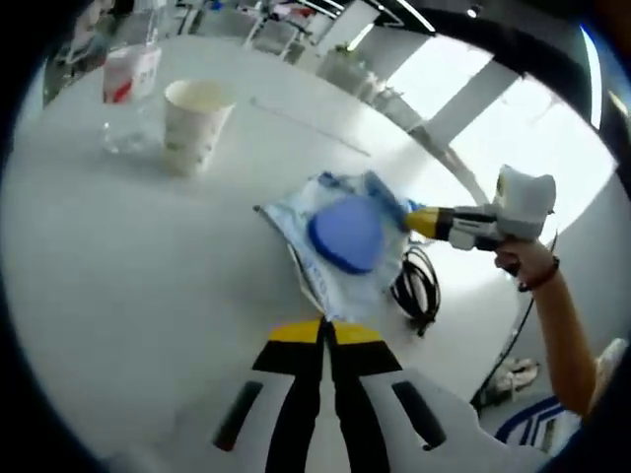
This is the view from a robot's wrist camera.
how about the spot at pixel column 231, row 220, is it farther than 300mm from the camera
(yes/no)
No
how about the spot at pixel column 201, row 82, is it farther than 65mm from the camera
(yes/no)
Yes
how about the spot at pixel column 355, row 89, is it farther than 700mm from the camera
(yes/no)
Yes
